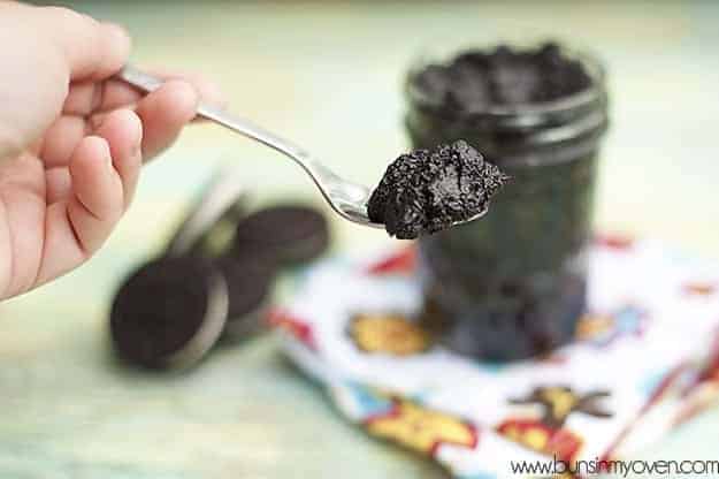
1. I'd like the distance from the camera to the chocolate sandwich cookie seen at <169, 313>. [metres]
0.563 metres.
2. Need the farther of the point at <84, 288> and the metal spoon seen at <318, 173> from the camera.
The point at <84, 288>.
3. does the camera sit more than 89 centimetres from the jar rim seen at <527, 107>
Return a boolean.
False
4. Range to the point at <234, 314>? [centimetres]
57.3 centimetres.
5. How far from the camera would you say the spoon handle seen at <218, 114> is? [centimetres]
48.5 centimetres.
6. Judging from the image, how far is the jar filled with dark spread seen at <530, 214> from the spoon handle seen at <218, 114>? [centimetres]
11.3 centimetres.
